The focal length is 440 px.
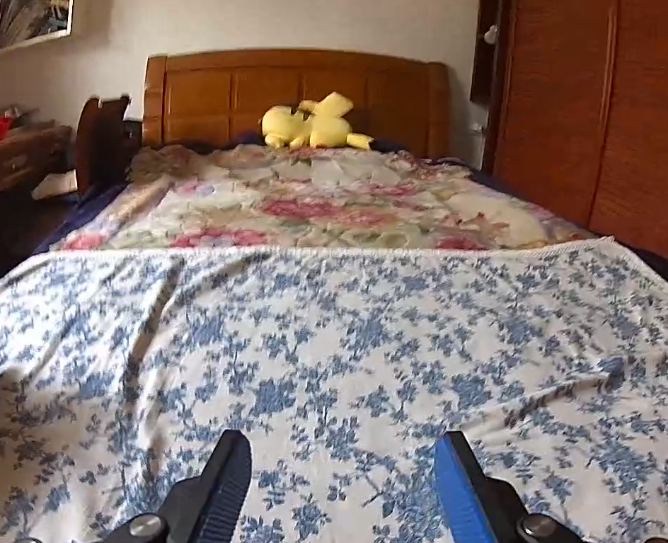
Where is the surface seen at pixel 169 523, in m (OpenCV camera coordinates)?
(-0.034, 0.049, 0.072)

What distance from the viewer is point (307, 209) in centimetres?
120.3

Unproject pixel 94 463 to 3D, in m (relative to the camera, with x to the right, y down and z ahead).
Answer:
(-0.230, 0.173, 0.336)

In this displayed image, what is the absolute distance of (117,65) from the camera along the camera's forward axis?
1789 mm

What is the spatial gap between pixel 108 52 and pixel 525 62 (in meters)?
1.900

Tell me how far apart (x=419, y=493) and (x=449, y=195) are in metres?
1.188

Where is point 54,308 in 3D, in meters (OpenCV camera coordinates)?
(-0.463, 0.046, 0.610)

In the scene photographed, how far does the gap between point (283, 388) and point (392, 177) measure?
128.3 centimetres

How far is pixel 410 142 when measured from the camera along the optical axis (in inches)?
80.73

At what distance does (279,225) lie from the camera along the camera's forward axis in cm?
103.3

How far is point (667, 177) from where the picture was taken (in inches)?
34.21

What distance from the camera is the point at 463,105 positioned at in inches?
84.32

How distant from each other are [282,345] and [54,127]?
198.8cm

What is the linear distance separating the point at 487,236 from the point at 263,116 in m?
1.189

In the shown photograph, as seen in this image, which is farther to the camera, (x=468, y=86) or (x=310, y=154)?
(x=468, y=86)

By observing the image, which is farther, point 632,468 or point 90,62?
point 90,62

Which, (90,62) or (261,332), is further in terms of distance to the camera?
(90,62)

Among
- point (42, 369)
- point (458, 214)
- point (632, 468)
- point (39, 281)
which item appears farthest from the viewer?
point (458, 214)

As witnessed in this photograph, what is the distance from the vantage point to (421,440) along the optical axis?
400mm

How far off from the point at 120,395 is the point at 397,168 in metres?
1.467

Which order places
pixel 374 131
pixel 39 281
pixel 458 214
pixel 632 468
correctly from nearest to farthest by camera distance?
pixel 632 468
pixel 39 281
pixel 458 214
pixel 374 131

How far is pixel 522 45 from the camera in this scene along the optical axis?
1529 millimetres

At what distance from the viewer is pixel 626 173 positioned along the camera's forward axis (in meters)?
1.027
